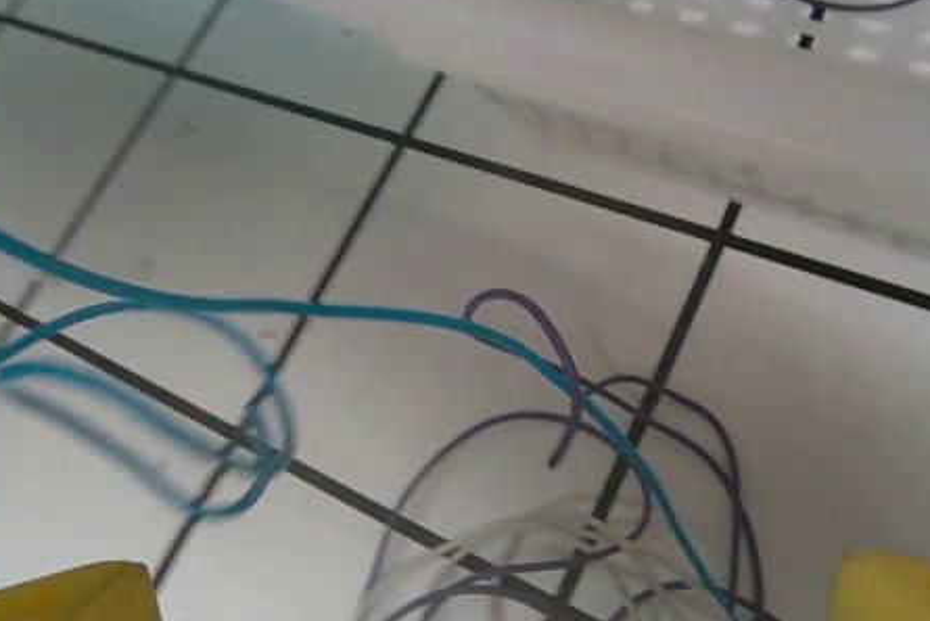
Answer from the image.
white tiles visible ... Yes
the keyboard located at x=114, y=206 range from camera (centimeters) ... No keyboard visible
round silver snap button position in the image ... Round silver snap button not found
